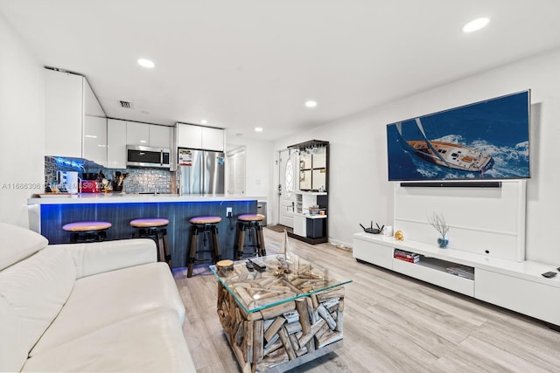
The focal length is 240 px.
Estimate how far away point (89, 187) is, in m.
3.969
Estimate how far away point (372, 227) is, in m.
3.645
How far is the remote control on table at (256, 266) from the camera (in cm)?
194.8
